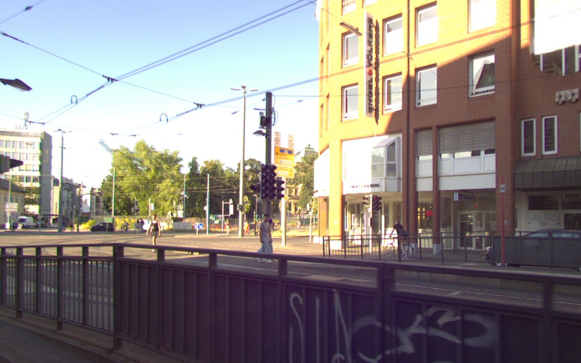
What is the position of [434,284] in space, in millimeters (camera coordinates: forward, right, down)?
(10608, 3563, 2469)

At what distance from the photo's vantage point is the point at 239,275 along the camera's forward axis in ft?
41.0

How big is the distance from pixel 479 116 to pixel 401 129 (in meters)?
4.17

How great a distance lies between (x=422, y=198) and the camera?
26816 mm

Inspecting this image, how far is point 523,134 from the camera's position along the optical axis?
21.0 meters

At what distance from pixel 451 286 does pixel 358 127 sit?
54.6 ft

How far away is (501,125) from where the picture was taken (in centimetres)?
2060

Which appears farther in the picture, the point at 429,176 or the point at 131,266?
the point at 429,176

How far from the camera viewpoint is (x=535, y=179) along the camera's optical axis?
64.4 ft

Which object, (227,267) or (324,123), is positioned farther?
(324,123)

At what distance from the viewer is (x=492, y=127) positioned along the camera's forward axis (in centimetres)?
2115

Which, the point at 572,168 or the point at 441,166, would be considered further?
the point at 441,166

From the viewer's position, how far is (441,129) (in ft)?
74.7

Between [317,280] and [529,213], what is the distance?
52.3 ft

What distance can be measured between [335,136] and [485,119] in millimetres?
8938

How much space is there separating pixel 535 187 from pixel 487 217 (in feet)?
16.1

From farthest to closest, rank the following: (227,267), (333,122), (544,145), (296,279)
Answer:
1. (333,122)
2. (544,145)
3. (227,267)
4. (296,279)

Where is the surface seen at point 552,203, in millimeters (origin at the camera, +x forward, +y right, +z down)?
(22746, 13750, 1152)

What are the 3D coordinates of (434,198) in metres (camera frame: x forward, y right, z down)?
(26.44, 8.75, 1.00)

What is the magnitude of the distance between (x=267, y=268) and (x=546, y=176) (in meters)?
13.5

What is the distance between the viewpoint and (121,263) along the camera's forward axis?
1650 cm

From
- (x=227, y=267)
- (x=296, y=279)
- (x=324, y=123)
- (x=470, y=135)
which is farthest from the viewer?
(x=324, y=123)

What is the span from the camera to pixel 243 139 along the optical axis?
43074mm
